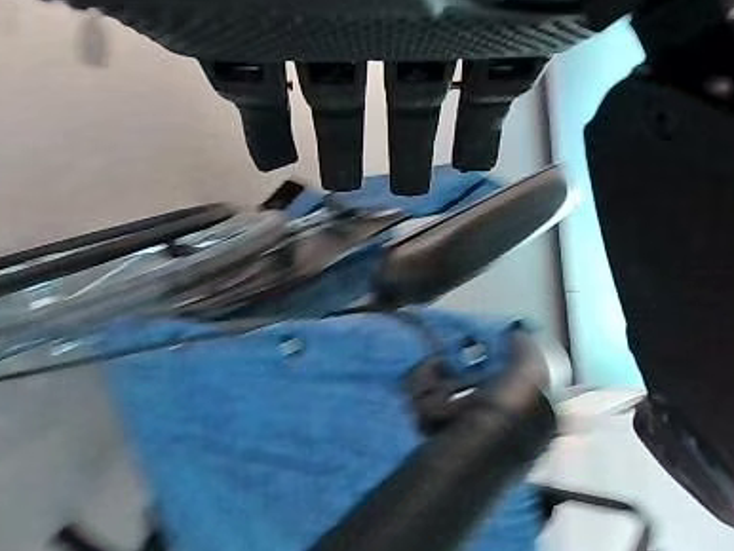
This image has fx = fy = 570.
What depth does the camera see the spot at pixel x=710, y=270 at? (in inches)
Somewhere near 2.3 inches.
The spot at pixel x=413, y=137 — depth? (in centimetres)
Roughly 15.8 centimetres.
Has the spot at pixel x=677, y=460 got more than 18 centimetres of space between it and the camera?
no
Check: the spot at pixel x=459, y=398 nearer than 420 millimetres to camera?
yes
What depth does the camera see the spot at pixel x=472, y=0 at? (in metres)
0.059 metres.
